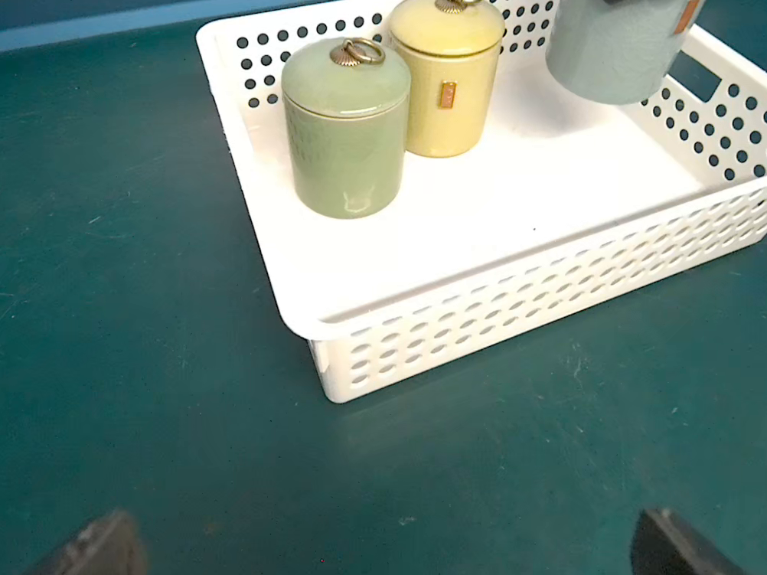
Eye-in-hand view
Tap the green canister at pixel <347, 129> on its side nearest the pale blue tea canister at pixel <618, 40>. Does it scoot right or left as the camera sees it?
Options: left | right
Answer: left
For someone standing behind the camera and facing the same way, is the green canister at pixel <347, 129> to their left or right of the pale blue tea canister at pixel <618, 40>?
Options: left | right
Answer: left
If the two vertical halves of the frame changed places, would the part of the white perforated basket at pixel <536, 303> be found to the left of the centre line?
Options: no | yes
Answer: yes
